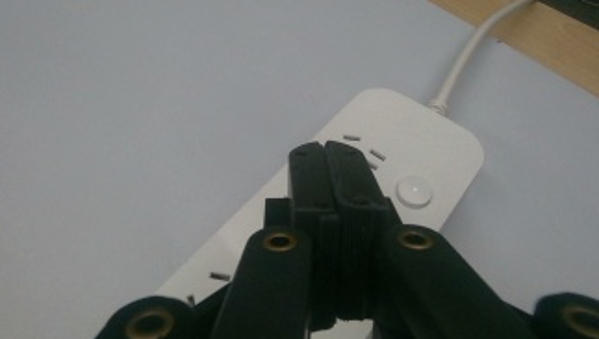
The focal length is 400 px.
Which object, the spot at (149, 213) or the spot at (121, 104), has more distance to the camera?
spot at (121, 104)
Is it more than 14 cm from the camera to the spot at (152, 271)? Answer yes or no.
Yes.
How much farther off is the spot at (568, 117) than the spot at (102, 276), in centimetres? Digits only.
6.1
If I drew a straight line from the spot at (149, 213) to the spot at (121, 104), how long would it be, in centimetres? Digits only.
7.8
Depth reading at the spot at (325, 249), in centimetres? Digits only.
7.6
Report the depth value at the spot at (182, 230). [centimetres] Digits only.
19.1
